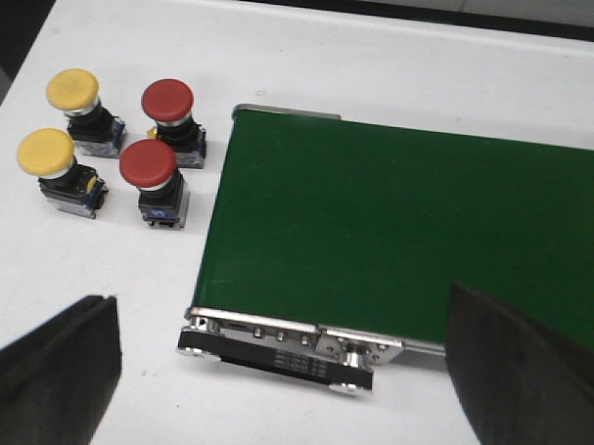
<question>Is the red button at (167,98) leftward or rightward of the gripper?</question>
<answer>Left</answer>
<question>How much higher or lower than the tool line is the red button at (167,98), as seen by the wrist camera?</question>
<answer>Up: 1.1 in</answer>
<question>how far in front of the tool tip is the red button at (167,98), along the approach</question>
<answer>10.5 in</answer>
